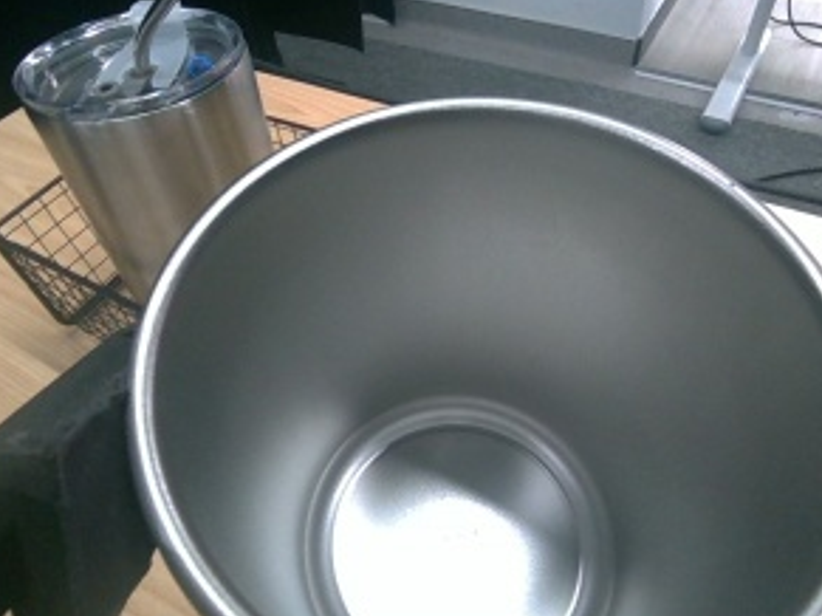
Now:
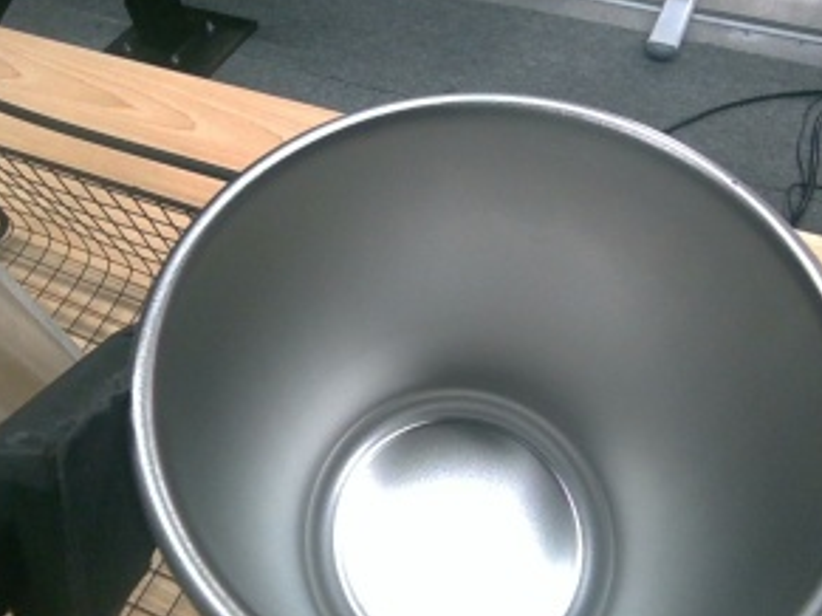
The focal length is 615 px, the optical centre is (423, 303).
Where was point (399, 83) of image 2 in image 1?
hidden
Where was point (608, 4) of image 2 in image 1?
[665, 83]
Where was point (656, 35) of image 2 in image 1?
[710, 111]
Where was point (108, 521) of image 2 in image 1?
on the gripper
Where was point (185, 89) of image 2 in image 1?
[343, 103]
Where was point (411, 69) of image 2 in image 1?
hidden
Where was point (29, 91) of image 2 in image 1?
hidden
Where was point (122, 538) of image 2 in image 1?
on the gripper
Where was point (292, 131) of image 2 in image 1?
hidden
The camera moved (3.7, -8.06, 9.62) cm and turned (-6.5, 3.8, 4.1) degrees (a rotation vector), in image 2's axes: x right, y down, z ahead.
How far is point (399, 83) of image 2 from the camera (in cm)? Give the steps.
In image 1: hidden, so can't triangulate
Depth ≈ 137.2 cm
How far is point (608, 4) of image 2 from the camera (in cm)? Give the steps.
In image 1: (665, 83)
Lens distortion: small
Corrected for the turn = (665, 83) rotated by (6.5, -3.8, -4.1) degrees = (611, -9)
Shift in y = -9 − 4 = -13 px
Pixels from centre = -9 − 303 = -312 px
Depth = (focal length × move down − pixels from centre × move ahead) / shift = (615 × (-8.06) − (-312) × 9.62) / (-13) = (-4956.9 − (-3001.44)) / (-13) = -1955.46 / (-13) = 150.4 cm
